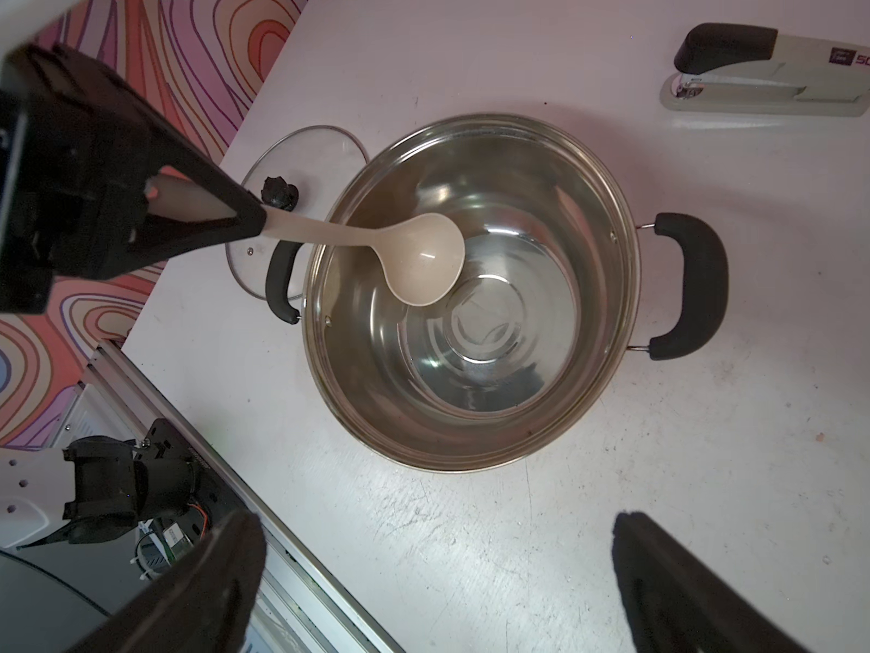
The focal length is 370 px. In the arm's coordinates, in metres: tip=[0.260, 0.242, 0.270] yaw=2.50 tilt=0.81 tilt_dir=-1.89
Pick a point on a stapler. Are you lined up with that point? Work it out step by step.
Stapler: at (770, 73)
Spot straight below the gripper: (538, 471)
Error right in the picture ≈ 0.213 m
Error up in the picture ≈ 0.295 m
Picture right, in the arm's axes = (cos(yaw), sin(yaw)) = (cos(2.50), sin(2.50)) = (-0.801, 0.598)
Picture up, in the arm's axes = (-sin(yaw), cos(yaw)) = (-0.598, -0.801)
Move = error right · picture right + error up · picture up = 0.213 · (-0.801, 0.598) + 0.295 · (-0.598, -0.801) = (-0.347, -0.109) m
Goal = tip + move = (0.260, 0.242) + (-0.347, -0.109) = (-0.087, 0.133) m
Length of the move = √((-0.347)² + (-0.109)²) = 0.364 m
Lined up (within 0.02 m)? 0.364 ≥ 0.02, so no
